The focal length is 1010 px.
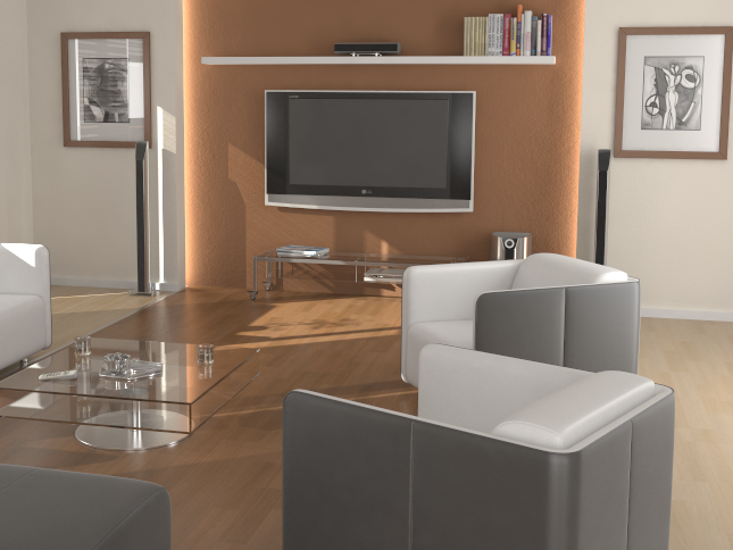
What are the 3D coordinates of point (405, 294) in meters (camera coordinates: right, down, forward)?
(0.19, 0.10, 5.11)

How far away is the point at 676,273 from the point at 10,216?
194 inches

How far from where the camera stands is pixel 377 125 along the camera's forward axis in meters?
7.44

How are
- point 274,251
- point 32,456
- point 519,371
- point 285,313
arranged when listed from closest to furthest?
1. point 519,371
2. point 32,456
3. point 285,313
4. point 274,251

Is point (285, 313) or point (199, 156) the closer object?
point (285, 313)

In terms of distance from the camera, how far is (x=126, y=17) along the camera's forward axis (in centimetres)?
752

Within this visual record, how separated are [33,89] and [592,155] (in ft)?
14.1

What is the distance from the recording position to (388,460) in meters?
2.77

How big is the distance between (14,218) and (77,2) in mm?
1734

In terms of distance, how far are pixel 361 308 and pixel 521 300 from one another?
2834mm

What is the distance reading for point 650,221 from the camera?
7.02 m

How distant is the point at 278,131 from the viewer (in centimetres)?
759

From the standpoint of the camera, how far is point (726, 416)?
493 centimetres

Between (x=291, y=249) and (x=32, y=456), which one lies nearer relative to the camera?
(x=32, y=456)

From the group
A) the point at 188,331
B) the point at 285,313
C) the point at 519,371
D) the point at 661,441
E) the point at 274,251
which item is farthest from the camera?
the point at 274,251

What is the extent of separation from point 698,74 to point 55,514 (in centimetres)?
541

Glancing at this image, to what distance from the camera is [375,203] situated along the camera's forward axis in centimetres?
756

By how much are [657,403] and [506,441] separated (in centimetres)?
58

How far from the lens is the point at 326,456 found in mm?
2901

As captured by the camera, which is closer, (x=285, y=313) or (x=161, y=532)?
(x=161, y=532)

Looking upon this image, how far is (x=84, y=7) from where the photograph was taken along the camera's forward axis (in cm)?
757

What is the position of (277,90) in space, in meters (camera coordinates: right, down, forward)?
(-0.67, -1.40, 7.55)

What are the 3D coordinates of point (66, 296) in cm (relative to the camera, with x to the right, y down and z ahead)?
(-227, 16, 756)
